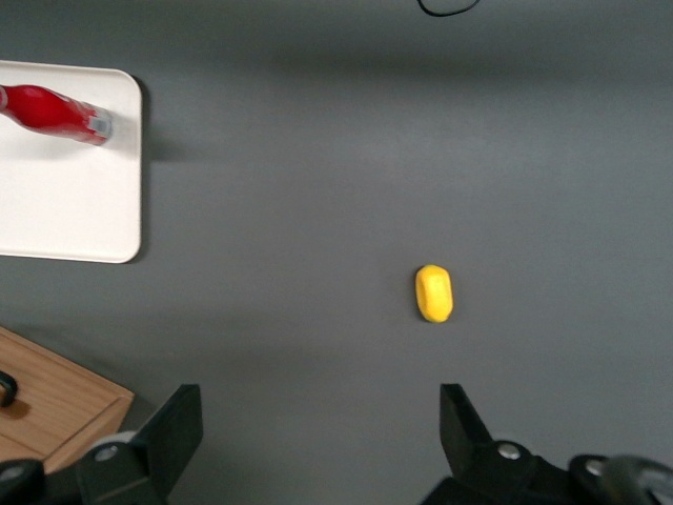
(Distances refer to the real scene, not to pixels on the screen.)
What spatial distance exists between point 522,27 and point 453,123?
158mm

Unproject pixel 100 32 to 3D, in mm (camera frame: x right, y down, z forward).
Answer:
(-329, -301, 546)

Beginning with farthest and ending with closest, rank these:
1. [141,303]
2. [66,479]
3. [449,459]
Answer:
[141,303]
[449,459]
[66,479]

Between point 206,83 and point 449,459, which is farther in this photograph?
point 206,83

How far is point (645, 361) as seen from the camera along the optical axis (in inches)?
24.31

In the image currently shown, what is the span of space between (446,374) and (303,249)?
0.29 metres

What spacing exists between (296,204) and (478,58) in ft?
1.07

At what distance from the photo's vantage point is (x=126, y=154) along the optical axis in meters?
0.57

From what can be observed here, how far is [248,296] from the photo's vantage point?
0.60 m

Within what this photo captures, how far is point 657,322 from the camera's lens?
1.999ft

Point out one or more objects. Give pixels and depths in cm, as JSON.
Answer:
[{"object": "tray", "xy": [75, 201], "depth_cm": 57.6}]

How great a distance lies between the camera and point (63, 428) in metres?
0.49

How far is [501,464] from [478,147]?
1.785 ft

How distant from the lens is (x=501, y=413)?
62.7cm

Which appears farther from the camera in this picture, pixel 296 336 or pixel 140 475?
pixel 296 336

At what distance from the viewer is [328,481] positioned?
639mm

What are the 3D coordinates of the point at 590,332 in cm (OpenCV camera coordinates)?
(37.8, 12.2, 61.0)

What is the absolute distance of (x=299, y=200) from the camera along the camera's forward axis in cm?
57.9
